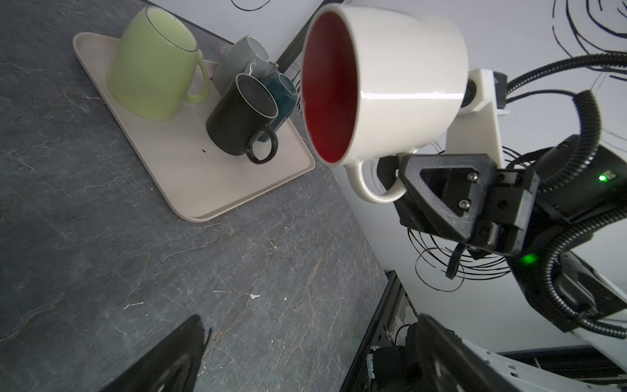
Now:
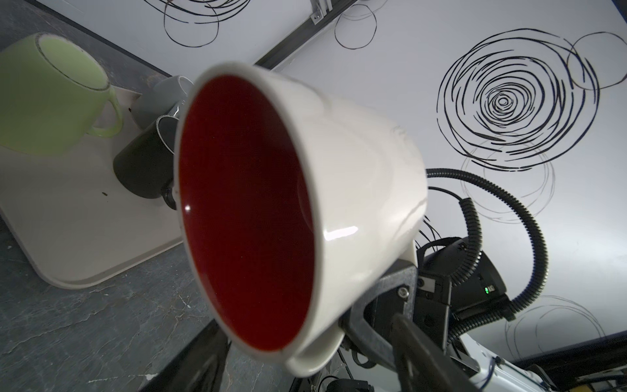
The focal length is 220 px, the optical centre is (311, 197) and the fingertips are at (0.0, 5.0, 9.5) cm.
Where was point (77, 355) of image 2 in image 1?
[203, 271]
